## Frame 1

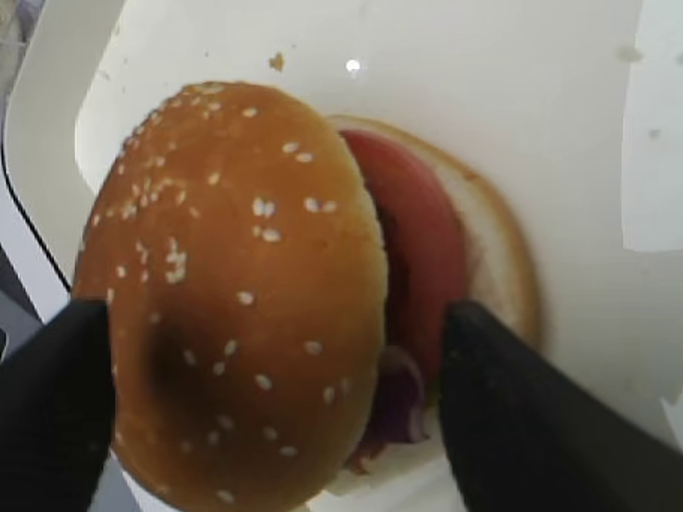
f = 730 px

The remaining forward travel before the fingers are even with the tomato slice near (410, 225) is 3.6 centimeters.
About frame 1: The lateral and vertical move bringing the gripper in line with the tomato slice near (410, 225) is 2.7 centimeters to the right and 0.6 centimeters up.
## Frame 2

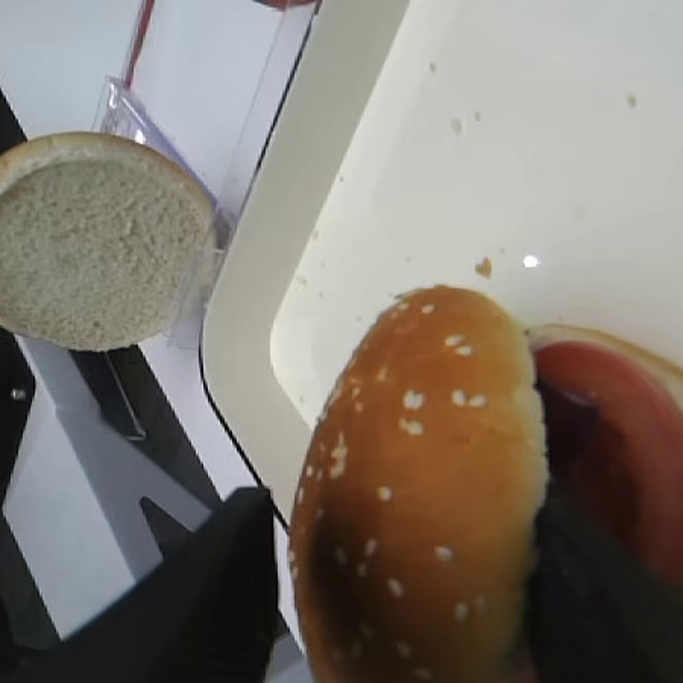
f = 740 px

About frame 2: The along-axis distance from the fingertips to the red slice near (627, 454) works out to 2.7 centimeters.
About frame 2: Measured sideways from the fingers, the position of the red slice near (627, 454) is 4.4 centimeters to the right.
